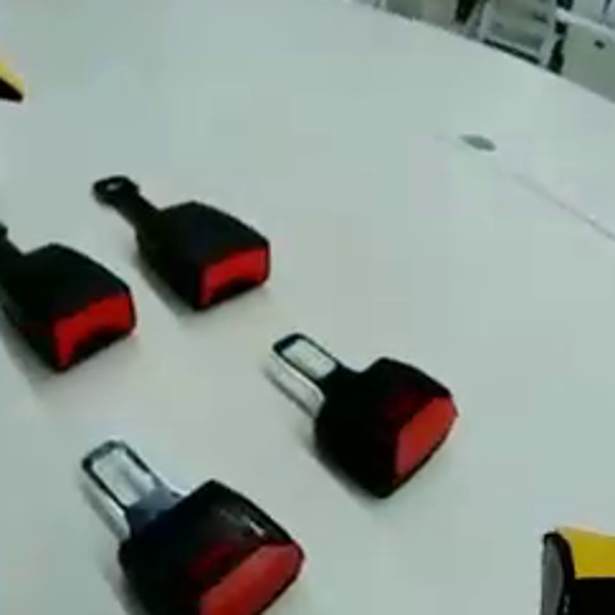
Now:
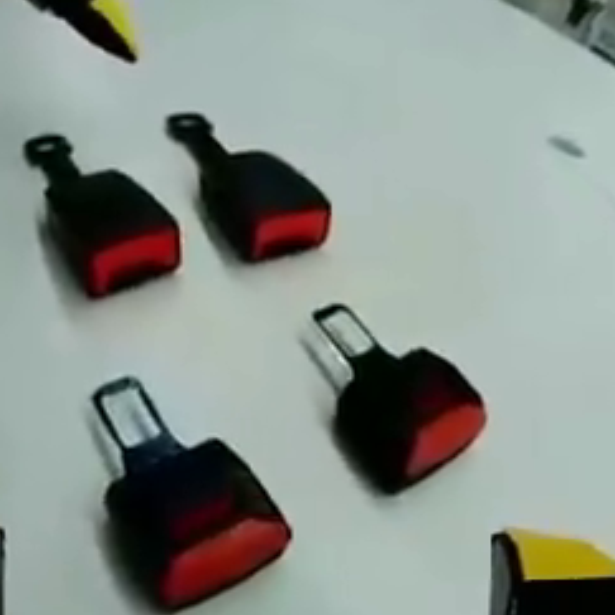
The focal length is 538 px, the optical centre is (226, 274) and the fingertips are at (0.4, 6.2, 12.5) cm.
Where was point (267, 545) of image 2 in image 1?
[283, 569]
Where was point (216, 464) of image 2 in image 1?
[217, 503]
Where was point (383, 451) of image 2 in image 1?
[367, 461]
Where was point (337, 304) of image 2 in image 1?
[294, 334]
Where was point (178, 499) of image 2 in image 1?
[189, 543]
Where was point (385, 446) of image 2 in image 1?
[369, 456]
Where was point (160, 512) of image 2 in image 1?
[175, 559]
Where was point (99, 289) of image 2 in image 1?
[63, 361]
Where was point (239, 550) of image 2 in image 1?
[258, 579]
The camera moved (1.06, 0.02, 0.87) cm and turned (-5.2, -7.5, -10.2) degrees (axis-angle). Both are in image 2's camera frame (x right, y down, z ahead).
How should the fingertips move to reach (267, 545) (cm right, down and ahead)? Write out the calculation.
In image 1: (283, 569)
Lens distortion: too large to triangulate
Depth by eye ≈ 15.8 cm
Right of the camera ≈ 1.3 cm
Down from the camera ≈ 8.8 cm
Offset = (right, down, depth) - fingertips = (1.3, 8.8, 15.8) - (0.4, 6.2, 12.5) = (0.9, 2.6, 3.3) cm
Is that point where the fingertips would close? no
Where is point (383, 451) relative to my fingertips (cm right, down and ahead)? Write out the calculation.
In image 1: (367, 461)
Lens distortion: too large to triangulate
Depth by eye ≈ 19.1 cm
Right of the camera ≈ 6.0 cm
Down from the camera ≈ 6.7 cm
Offset = (right, down, depth) - fingertips = (6.0, 6.7, 19.1) - (0.4, 6.2, 12.5) = (5.6, 0.5, 6.6) cm
Is that point where the fingertips would close? no
